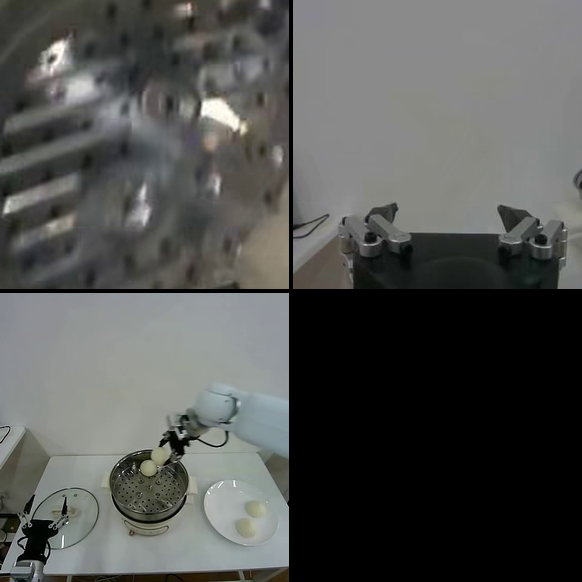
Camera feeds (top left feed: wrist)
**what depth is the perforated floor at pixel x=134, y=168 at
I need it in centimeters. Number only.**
37.9

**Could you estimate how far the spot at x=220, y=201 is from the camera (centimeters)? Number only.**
38.4

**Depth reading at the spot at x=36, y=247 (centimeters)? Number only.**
35.9

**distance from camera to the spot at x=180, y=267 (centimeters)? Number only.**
37.0

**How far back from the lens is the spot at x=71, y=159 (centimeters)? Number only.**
37.4

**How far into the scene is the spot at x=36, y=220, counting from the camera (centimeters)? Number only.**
36.3

